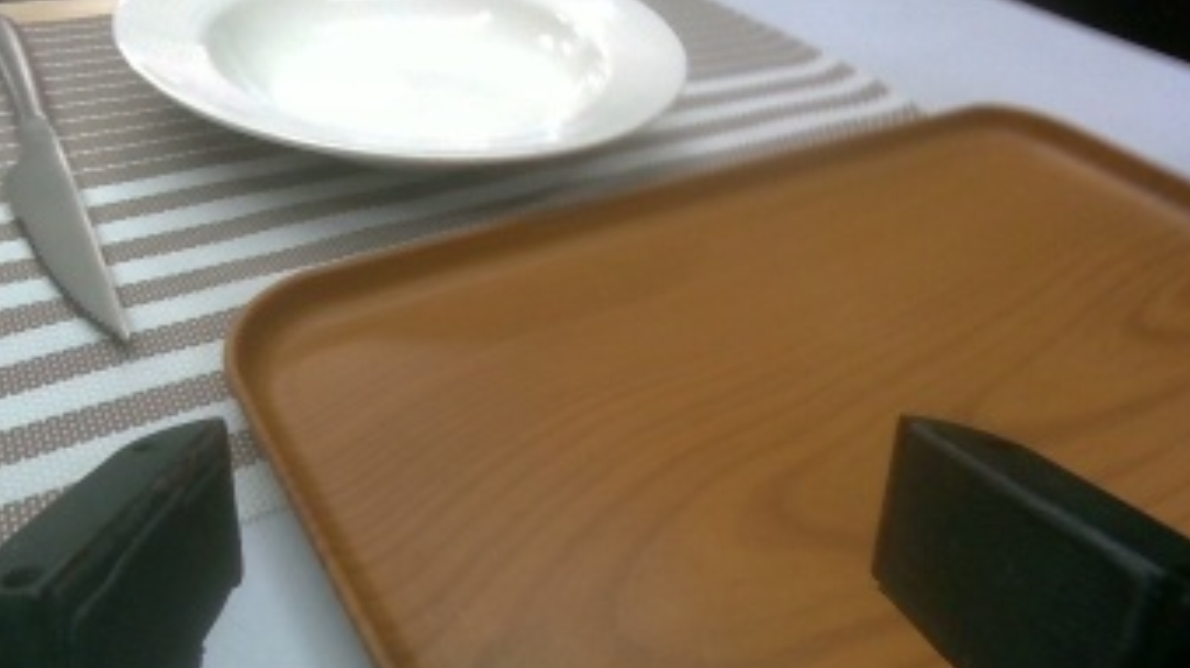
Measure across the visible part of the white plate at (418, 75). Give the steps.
True size ≈ 18.7 cm
Edges: (141, 75), (684, 75)
Size in the image = 684 − 141 = 543 px
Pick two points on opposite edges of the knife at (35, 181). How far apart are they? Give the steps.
True size ≈ 2.0 cm
Edges: (5, 193), (67, 170)
Size in the image = √((67 − 5)² + (193 − 170)²) = 66 px
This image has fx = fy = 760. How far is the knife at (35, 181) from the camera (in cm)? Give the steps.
Distance = focal length × true size / size in the image = 760 × 2.0 / 66 = 23.0 cm
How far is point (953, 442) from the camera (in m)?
0.085
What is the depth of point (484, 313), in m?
0.221
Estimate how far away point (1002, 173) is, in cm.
32.2
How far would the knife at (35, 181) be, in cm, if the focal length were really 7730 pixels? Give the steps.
Distance = focal length × true size / size in the image = 7730 × 2.0 / 66 = 234.2 cm
